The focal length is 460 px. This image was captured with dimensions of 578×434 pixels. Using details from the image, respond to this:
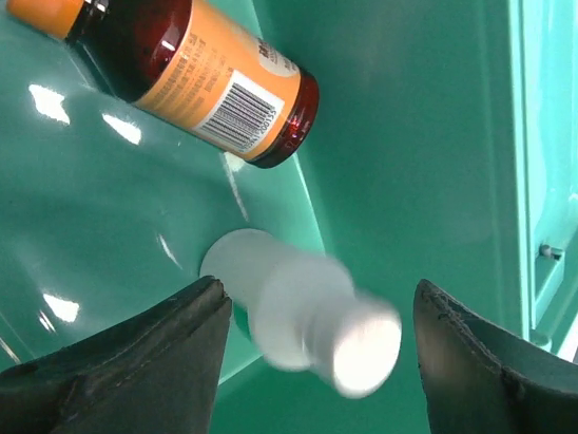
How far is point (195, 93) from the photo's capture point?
6.07 inches

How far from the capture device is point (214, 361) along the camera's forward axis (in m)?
0.13

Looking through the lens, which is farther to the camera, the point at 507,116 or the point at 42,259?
the point at 42,259

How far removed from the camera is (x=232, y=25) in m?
0.16

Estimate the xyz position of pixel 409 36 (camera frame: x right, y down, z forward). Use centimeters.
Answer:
(3.9, -5.8, 14.5)

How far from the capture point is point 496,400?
66 millimetres

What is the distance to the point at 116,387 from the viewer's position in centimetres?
7.7

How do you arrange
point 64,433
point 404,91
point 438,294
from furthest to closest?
point 404,91 → point 438,294 → point 64,433

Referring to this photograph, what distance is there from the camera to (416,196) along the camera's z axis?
178 mm

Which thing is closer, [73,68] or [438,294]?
[438,294]

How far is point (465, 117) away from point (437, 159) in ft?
0.07

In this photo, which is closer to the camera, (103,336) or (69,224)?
(103,336)

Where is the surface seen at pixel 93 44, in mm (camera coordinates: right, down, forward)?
(-59, -52, 146)

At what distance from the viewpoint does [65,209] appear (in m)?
0.19

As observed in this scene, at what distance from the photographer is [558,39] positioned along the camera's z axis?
222 mm

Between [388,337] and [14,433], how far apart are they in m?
0.12

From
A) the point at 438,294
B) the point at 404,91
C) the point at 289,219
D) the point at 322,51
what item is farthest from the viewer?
the point at 289,219

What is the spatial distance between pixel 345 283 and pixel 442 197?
0.159 feet

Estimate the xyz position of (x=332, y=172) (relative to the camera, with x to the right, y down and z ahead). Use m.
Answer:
(0.021, -0.021, 0.217)

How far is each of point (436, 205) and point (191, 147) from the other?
0.11m

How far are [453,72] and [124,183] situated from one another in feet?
0.44

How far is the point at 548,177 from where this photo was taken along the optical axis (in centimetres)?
24.4
